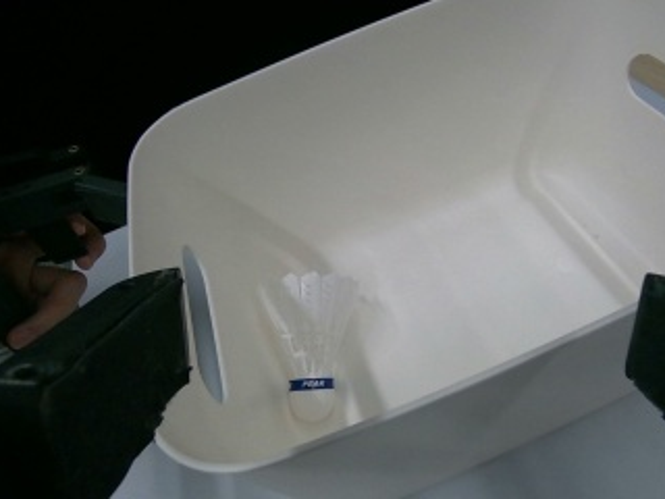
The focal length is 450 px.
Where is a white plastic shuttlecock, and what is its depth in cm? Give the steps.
Location: (310, 298)
Opposite edges: (310, 273), (310, 421)
Size in the image = 421 − 273 = 148 px
Physical size ≈ 9.6 cm
Depth = focal length × physical size ÷ size in the image = 450 × 9.6 ÷ 148 = 29.2 cm
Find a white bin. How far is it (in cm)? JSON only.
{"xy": [445, 161], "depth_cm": 31.0}
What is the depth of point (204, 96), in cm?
21.9
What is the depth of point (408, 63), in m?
0.253
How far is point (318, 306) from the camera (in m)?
0.305
